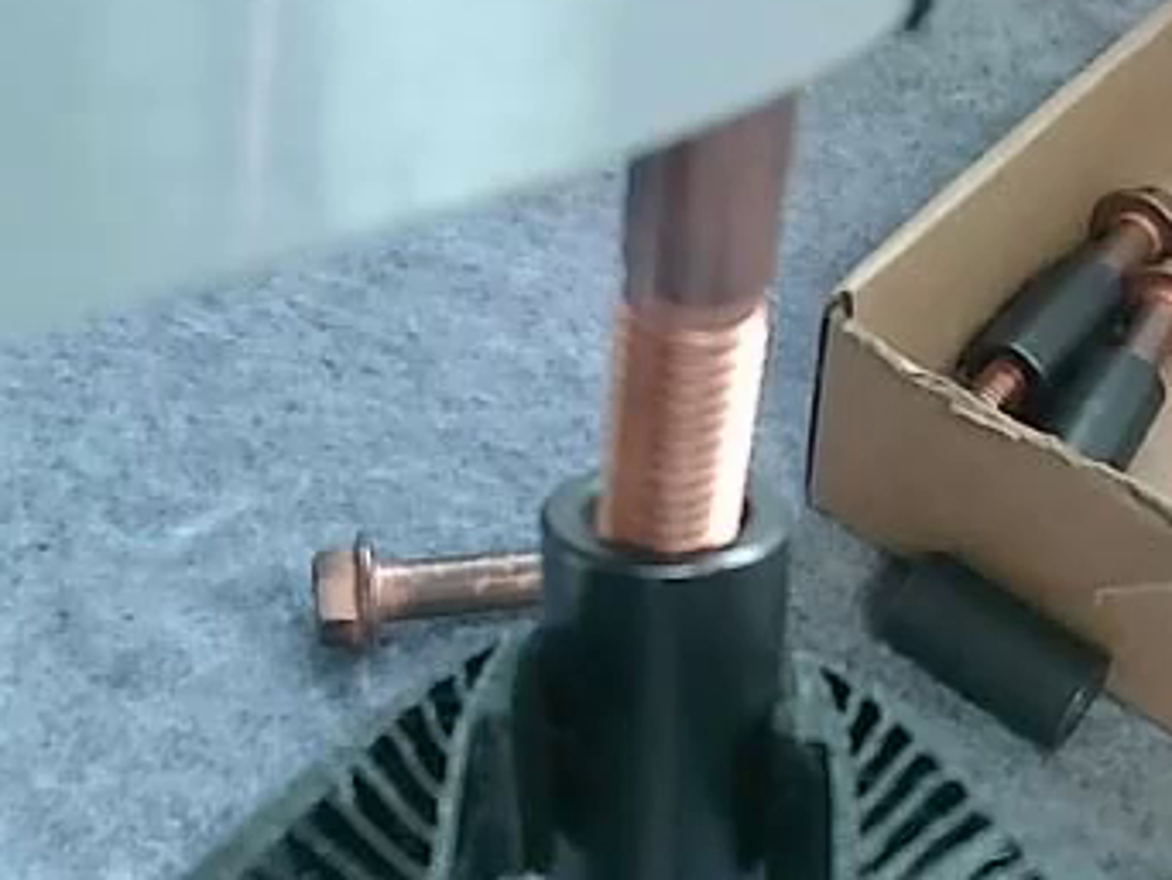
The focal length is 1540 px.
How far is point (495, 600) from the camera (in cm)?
26.1
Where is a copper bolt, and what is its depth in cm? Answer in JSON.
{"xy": [361, 594], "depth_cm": 25.1}
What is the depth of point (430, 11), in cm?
6.1
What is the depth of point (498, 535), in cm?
28.0
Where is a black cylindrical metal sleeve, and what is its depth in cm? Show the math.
Position in the image: (659, 652)
Endpoints: (533, 716), (772, 735)
Span in the image = √((772 − 533)² + (735 − 716)²) = 240 px
Real span ≈ 1.8 cm
Depth = focal length × real span / span in the image = 1540 × 1.8 / 240 = 11.6 cm
